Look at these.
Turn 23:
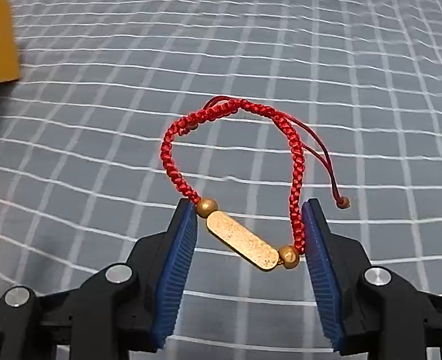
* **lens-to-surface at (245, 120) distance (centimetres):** 36.2
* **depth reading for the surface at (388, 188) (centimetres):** 30.1
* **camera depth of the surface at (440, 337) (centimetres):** 6.0
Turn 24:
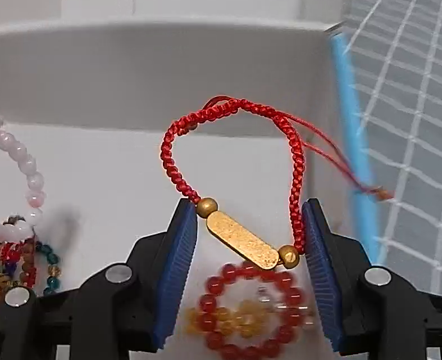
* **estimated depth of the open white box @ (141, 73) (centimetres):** 24.8
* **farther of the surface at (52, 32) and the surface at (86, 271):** surface at (86, 271)
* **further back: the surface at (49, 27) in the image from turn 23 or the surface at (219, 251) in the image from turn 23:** surface at (49, 27) in the image from turn 23
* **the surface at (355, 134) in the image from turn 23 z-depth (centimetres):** 34.2
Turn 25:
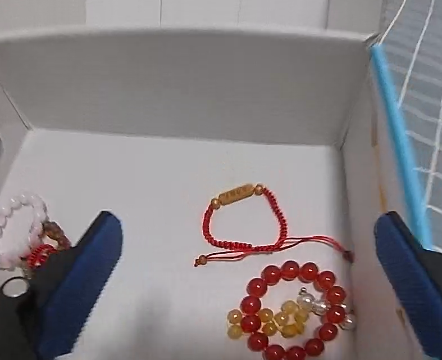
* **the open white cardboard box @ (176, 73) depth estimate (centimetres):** 25.4
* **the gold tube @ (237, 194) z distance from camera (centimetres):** 28.1
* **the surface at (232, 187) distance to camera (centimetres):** 29.0
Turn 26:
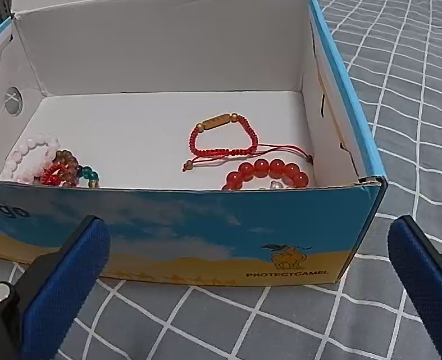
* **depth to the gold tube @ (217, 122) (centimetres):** 34.4
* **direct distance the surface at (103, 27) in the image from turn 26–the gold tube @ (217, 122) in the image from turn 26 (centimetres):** 16.0
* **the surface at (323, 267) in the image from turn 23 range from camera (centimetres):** 8.3
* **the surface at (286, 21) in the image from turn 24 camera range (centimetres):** 20.0
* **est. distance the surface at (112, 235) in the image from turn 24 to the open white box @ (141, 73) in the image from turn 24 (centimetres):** 12.8
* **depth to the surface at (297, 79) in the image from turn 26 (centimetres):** 36.2
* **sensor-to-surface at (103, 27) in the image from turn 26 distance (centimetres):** 32.7
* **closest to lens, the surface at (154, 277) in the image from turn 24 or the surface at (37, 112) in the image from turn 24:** surface at (154, 277) in the image from turn 24
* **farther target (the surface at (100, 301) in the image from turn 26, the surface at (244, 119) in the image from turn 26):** surface at (244, 119) in the image from turn 26
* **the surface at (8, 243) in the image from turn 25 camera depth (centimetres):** 27.0
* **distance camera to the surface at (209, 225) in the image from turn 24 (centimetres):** 12.5
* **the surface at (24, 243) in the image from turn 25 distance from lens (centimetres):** 26.9
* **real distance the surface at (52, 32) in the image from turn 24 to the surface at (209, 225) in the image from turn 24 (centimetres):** 19.7
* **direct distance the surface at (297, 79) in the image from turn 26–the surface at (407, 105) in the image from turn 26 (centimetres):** 13.2
